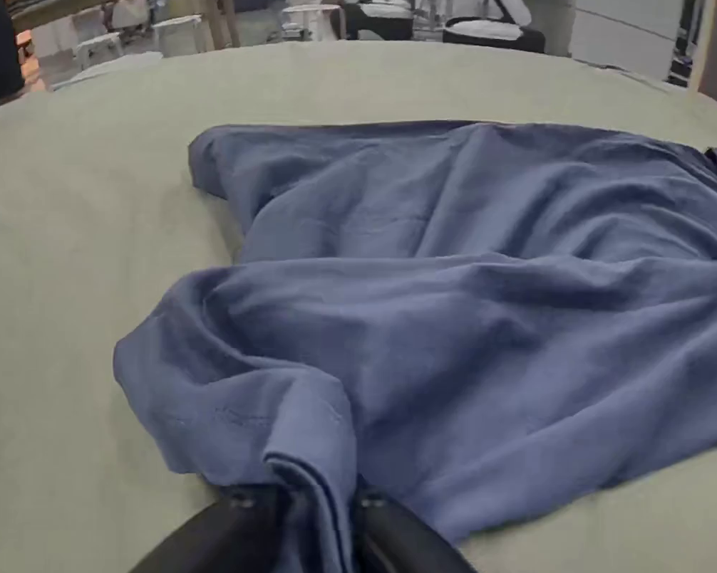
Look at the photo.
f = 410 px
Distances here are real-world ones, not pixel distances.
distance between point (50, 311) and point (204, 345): 13.1 centimetres
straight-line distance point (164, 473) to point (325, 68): 58.8 centimetres
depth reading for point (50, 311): 18.7 centimetres
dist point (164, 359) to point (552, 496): 14.7 centimetres
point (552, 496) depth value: 12.1 centimetres
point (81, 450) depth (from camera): 13.2 centimetres
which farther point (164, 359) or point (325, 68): point (325, 68)
